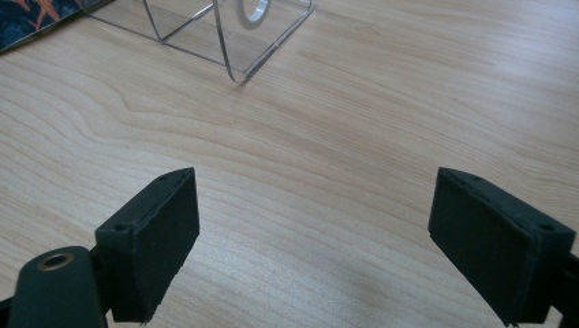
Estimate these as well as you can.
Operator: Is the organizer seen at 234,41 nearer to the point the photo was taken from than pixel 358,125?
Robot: Nope.
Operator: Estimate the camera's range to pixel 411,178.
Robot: ~16.5 cm.
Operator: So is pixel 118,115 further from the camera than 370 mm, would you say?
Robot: Nope.
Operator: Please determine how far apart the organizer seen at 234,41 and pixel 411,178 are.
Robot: ~16.7 cm.
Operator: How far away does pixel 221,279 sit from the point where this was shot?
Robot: ~13.1 cm.
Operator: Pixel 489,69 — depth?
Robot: ~22.4 cm.
